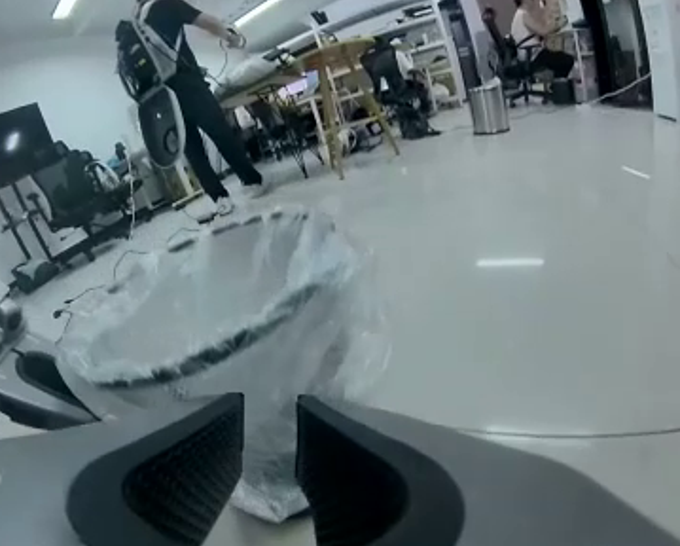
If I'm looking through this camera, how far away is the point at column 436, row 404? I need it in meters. The camera is 0.353 m from the point at column 436, row 404.
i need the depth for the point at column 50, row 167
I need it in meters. Roughly 1.693 m.
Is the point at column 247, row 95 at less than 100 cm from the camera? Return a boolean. False
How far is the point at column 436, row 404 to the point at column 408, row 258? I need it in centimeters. 38.0 cm or so.
